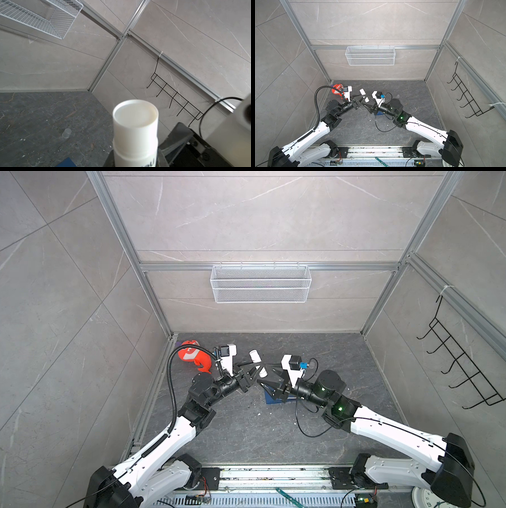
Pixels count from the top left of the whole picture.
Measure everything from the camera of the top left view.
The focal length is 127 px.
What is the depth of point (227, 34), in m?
0.641
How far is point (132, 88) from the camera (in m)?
0.833
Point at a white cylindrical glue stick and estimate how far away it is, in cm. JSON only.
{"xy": [135, 128], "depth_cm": 5.5}
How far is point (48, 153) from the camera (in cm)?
40.5
